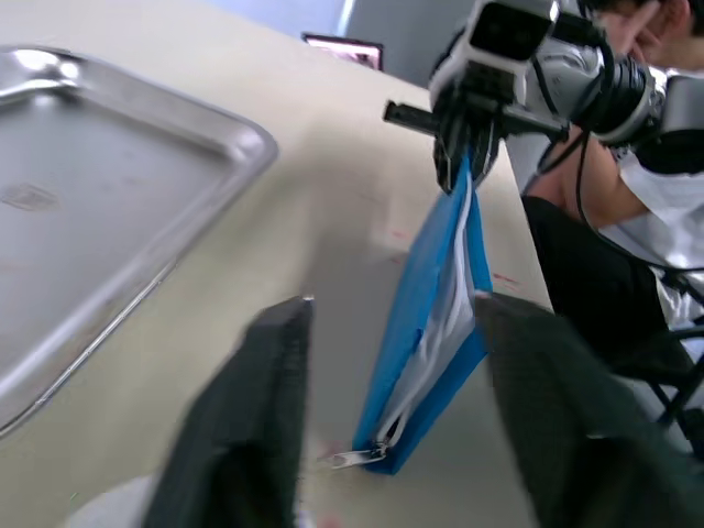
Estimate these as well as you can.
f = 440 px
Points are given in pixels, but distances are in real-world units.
Between point [553, 109] and point [72, 281], the distance is 349 mm.
Between point [553, 109] and point [41, 212], the greater distance from the camera belongs to point [553, 109].
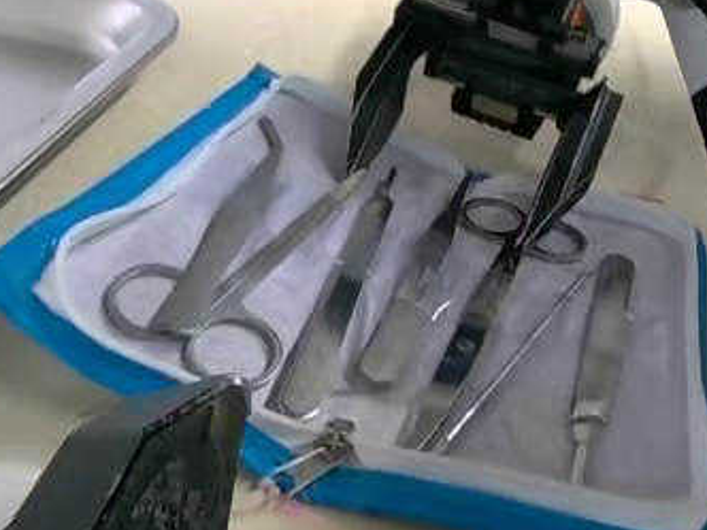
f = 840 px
Between point [284, 258] and point [446, 13], the distance is 117 mm.
Between point [265, 279] and point [346, 15], the greater distance from the camera belongs to point [346, 15].
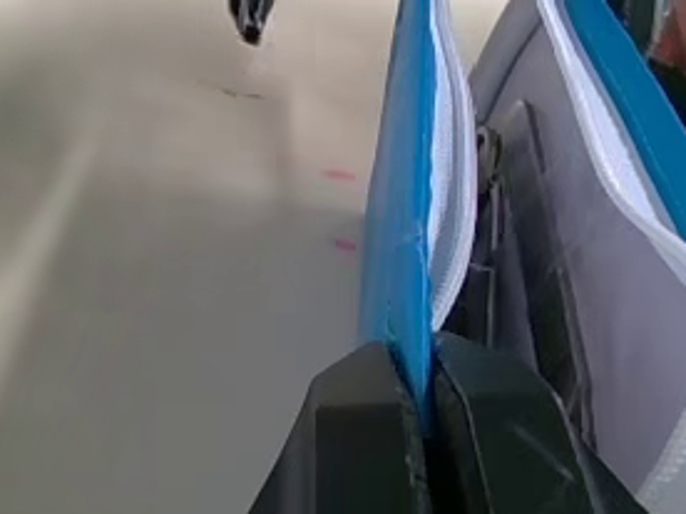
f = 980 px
Between point [587, 197] and point [197, 229], the distance is 119 mm.
Between point [587, 197] and point [557, 110], the greater distance from the camera belongs to point [557, 110].
